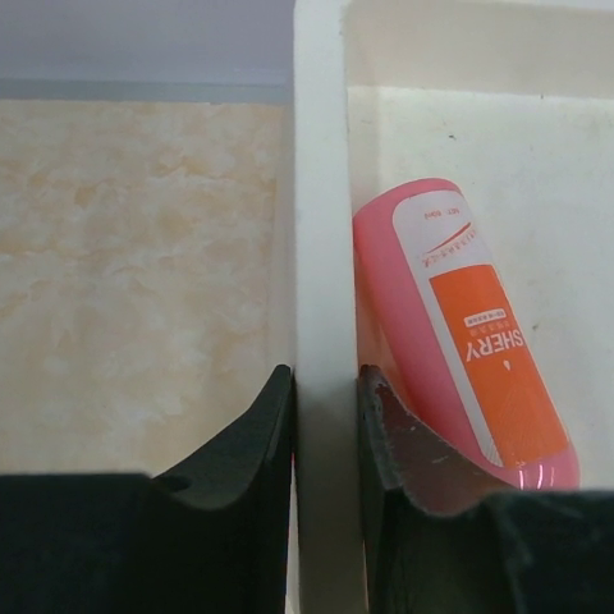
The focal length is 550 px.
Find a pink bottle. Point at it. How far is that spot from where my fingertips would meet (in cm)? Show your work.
Where the fingertips would meet: at (330, 379), depth ≈ 14.9 cm
Pink bottle: at (473, 383), depth ≈ 12.4 cm
Forward = object depth - fingertip depth = 12.4 - 14.9 = -2.5 cm
Right of the fingertips ≈ 3.2 cm
Down from the fingertips ≈ -0.2 cm
Total distance = sqrt(forward^2 + right^2 + down^2) = sqrt((-2.5)^2 + 3.2^2 + (-0.2)^2) = 4.1 cm
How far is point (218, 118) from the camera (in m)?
0.463
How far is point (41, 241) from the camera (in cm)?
40.7
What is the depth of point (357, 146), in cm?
17.8
